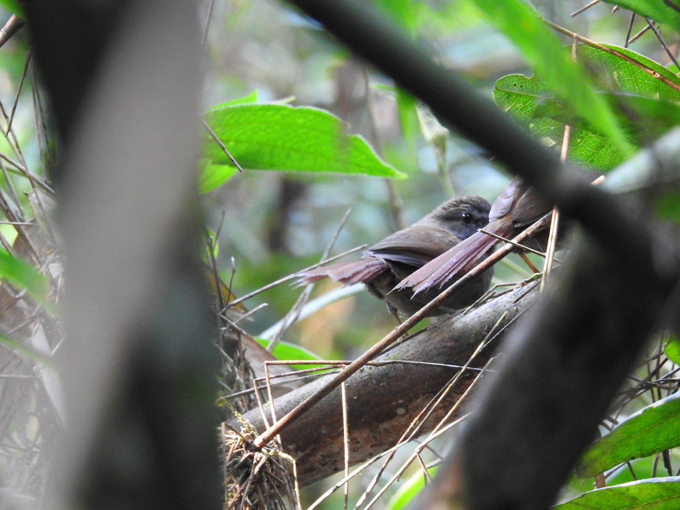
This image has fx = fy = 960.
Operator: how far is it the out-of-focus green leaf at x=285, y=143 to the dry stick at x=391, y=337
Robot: 17.0 cm
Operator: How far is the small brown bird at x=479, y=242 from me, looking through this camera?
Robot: 51.8 cm
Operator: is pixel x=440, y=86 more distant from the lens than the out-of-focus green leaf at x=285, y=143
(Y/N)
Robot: N
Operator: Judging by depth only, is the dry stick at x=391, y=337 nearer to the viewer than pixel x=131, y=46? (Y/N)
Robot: N
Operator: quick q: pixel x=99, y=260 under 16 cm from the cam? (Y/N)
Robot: N
